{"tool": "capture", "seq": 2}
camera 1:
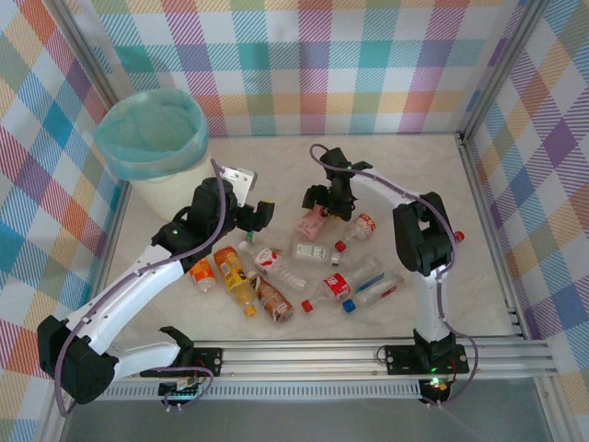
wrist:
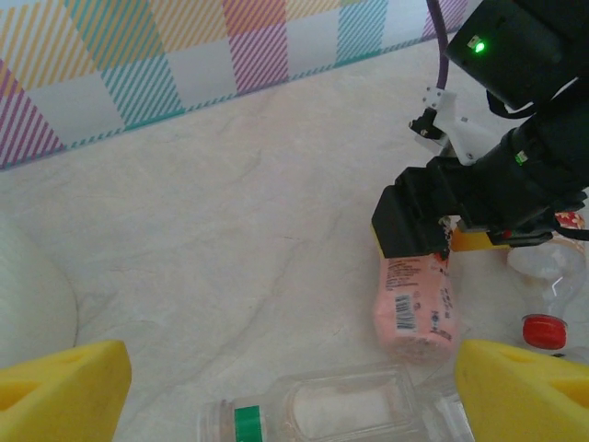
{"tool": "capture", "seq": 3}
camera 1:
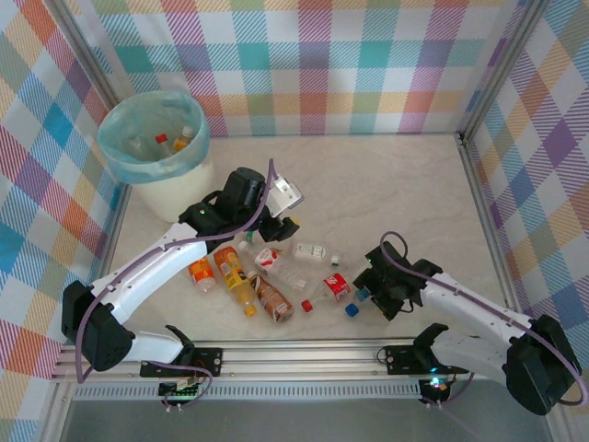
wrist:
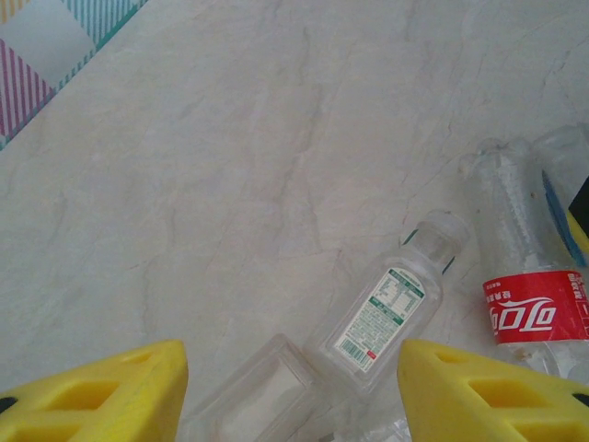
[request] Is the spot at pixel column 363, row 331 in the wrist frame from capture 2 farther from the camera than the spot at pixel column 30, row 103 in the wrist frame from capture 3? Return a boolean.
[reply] False
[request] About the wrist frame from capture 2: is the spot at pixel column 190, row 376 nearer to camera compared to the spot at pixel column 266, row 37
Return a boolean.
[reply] True
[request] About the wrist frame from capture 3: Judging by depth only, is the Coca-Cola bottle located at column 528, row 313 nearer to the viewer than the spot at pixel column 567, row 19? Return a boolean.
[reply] True
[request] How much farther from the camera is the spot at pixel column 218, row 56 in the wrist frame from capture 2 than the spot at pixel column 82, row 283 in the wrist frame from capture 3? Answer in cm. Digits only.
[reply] 15.3
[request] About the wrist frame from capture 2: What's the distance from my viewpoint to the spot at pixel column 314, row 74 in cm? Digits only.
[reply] 59.8
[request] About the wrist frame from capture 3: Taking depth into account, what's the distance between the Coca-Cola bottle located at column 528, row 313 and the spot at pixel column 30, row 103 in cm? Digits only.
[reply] 59.5
